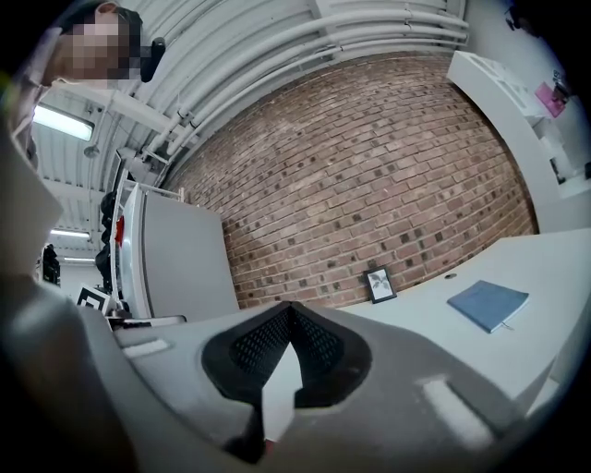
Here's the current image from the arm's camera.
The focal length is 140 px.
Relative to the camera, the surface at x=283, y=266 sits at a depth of 786 millimeters.
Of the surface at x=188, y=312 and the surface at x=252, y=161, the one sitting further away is the surface at x=252, y=161.
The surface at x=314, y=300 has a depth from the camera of 704 millimeters.
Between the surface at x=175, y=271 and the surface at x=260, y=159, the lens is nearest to the surface at x=175, y=271.
